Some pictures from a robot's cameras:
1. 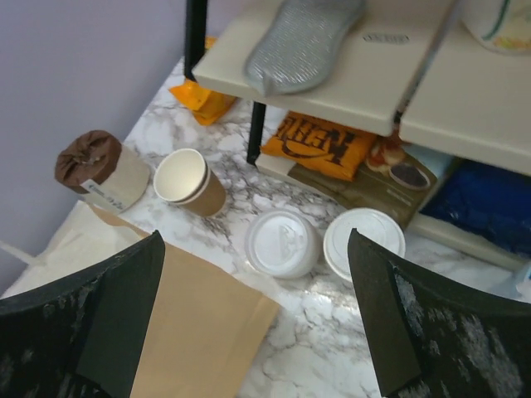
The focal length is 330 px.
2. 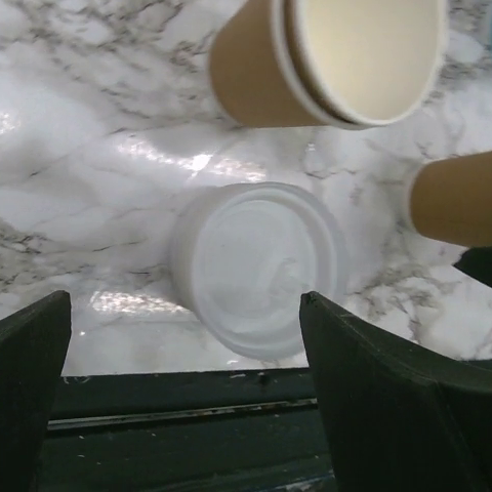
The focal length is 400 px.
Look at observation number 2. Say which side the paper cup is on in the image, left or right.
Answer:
right
